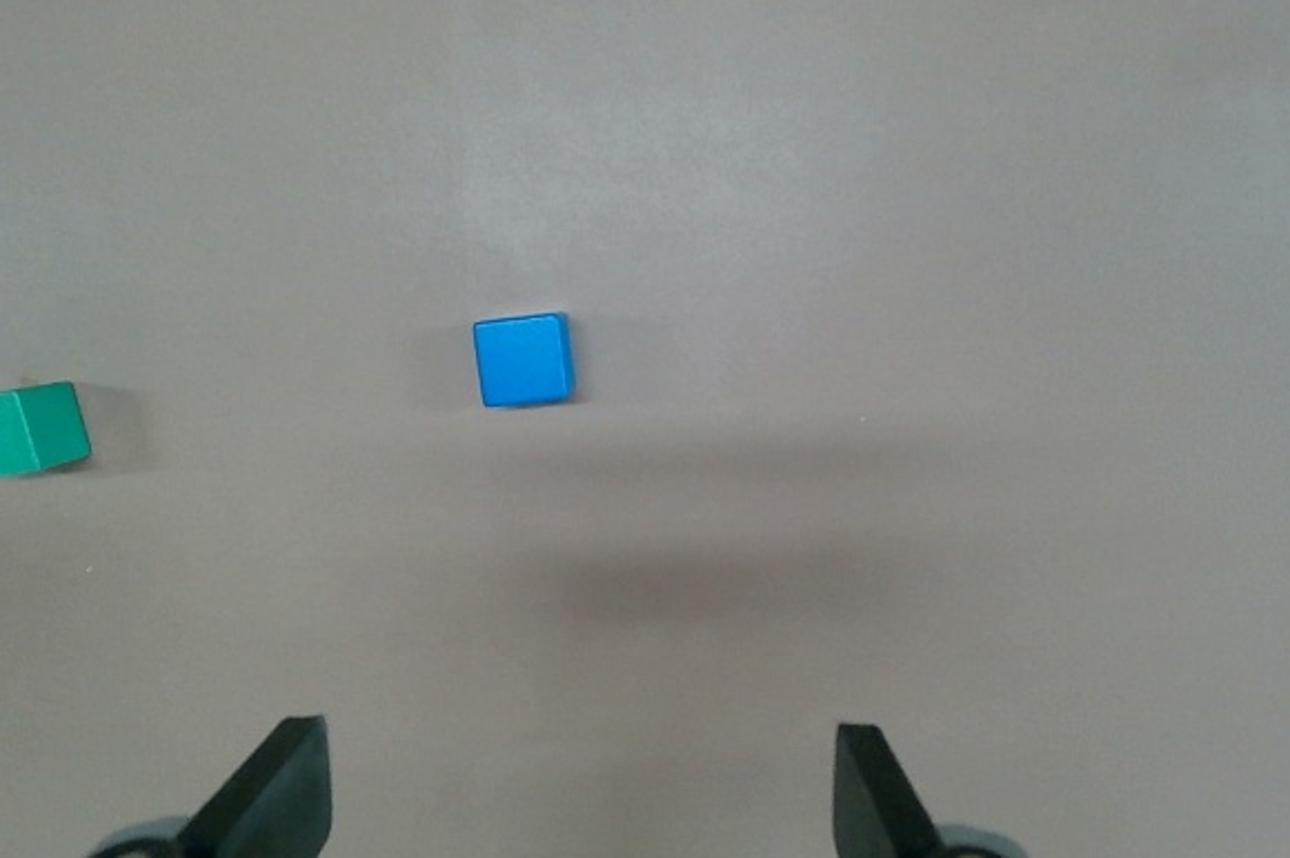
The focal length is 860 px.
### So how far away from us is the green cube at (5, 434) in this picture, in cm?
50.5 centimeters or so.

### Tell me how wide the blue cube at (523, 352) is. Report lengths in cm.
The blue cube at (523, 352): about 5.3 centimeters.

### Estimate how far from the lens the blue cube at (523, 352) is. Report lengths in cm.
Around 49.5 centimeters.

